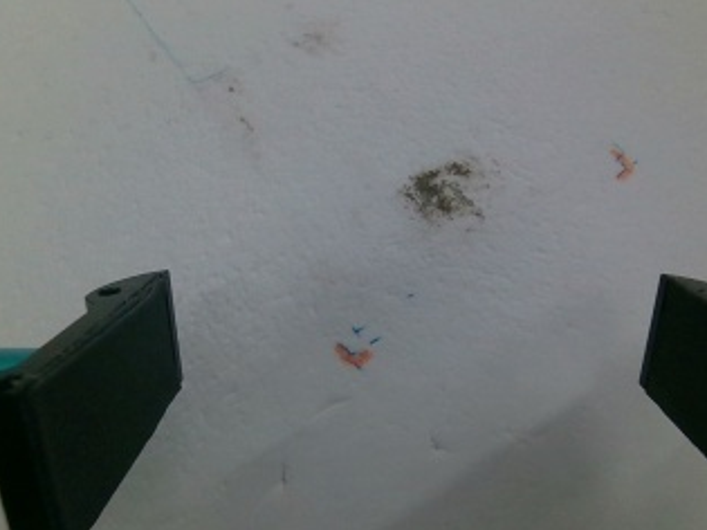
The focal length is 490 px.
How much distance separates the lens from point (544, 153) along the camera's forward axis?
0.492 feet

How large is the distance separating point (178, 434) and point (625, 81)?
0.174 metres

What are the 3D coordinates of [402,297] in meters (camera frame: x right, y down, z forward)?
(0.013, 0.009, 0.131)

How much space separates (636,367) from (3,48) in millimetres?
225

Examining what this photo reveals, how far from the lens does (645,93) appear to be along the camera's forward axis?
16.0 cm

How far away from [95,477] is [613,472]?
108 mm

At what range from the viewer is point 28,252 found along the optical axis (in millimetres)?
137

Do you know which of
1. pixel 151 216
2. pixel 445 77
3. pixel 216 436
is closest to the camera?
pixel 216 436

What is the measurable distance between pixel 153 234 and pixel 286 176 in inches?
1.63

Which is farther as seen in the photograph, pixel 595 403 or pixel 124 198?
pixel 124 198

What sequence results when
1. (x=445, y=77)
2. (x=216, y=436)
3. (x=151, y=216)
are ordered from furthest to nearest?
(x=445, y=77) > (x=151, y=216) > (x=216, y=436)

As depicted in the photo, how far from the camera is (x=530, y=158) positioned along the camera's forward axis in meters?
0.149

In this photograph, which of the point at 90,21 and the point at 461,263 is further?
the point at 90,21

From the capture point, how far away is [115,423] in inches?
2.83

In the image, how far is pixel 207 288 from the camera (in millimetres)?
132

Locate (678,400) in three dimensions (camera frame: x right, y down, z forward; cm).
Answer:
(5.8, 2.4, 8.5)

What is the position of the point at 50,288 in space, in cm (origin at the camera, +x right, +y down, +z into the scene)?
(-8.2, 0.6, 13.3)

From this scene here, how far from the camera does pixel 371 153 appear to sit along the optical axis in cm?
15.0

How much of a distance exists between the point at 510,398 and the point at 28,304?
0.128 m

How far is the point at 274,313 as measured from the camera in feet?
0.424

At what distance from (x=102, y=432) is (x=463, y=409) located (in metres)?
0.081

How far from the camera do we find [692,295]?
3.18 inches

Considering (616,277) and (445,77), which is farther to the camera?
(445,77)
